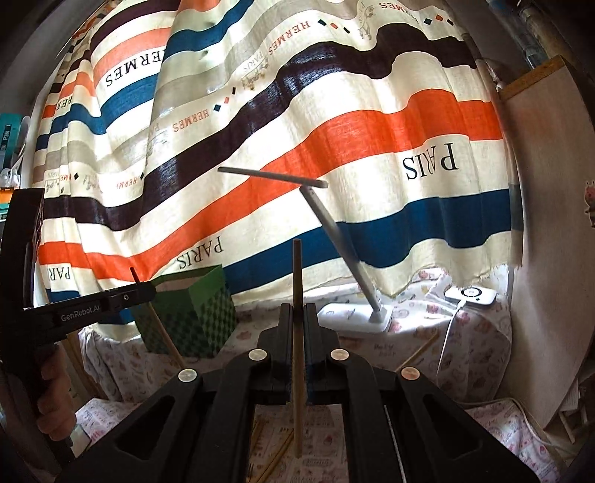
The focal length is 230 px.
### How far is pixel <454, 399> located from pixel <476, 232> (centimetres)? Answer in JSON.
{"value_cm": 33.2}

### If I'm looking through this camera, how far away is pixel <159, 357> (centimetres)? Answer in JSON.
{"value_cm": 38.6}

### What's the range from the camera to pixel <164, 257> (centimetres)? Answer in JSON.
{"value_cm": 42.1}

